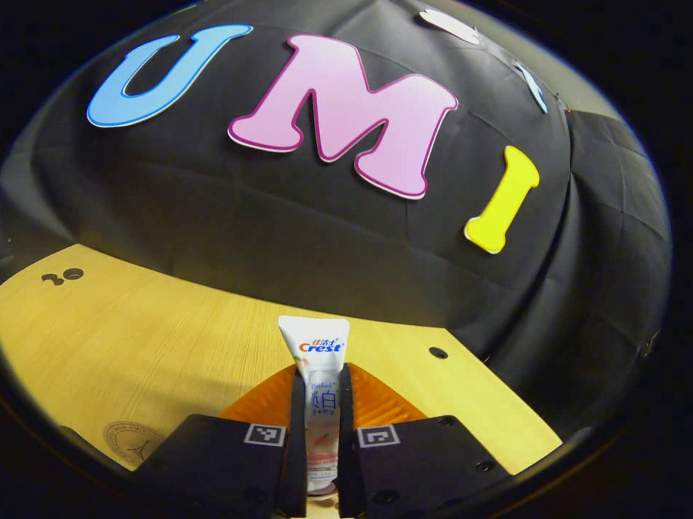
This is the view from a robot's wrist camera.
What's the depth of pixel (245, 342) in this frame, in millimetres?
313
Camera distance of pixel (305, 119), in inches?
11.7
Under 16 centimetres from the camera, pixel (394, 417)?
Yes.
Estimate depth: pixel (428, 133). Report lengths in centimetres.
34.9
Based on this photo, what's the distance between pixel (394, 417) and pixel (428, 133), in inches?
18.0
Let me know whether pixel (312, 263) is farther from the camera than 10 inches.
Yes.
